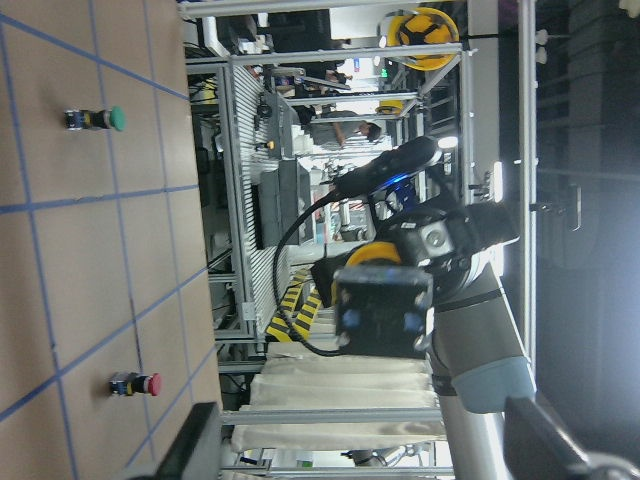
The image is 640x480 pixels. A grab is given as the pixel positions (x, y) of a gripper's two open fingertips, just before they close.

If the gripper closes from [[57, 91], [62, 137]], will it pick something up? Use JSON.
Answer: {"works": false, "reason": "misses"}

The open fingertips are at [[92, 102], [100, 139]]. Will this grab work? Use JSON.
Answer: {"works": true}

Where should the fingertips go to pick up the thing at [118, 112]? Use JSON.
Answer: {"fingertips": [[90, 97], [95, 139]]}

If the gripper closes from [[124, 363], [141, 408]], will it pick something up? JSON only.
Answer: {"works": true}

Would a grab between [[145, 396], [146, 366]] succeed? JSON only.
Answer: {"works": true}

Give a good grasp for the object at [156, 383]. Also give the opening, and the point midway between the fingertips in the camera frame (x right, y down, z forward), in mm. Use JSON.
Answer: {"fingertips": [[133, 368], [133, 404]], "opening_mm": 43, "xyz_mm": [-228, 174, 558]}

